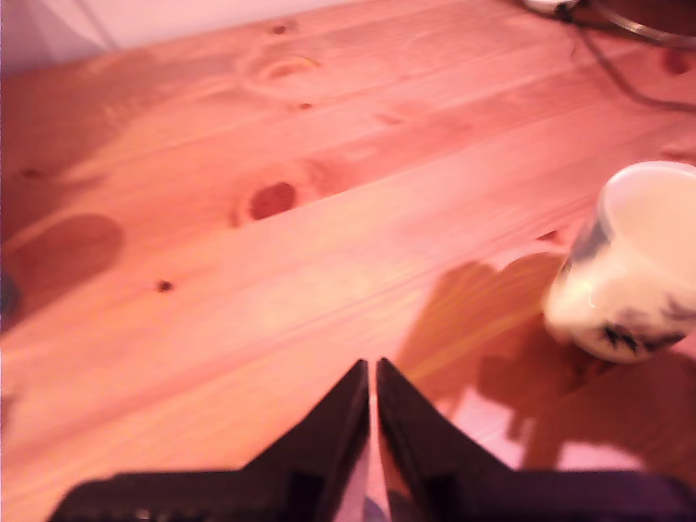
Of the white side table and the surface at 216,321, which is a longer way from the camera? can't see any white side table
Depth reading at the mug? about 22.2 centimeters
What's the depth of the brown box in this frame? no brown box visible
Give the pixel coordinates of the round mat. not in this picture
